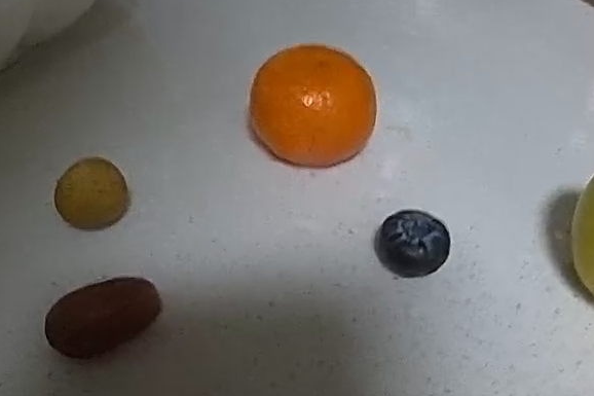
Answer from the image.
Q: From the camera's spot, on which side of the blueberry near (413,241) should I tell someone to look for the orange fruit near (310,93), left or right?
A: left
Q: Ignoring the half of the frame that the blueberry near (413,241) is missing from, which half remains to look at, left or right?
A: right
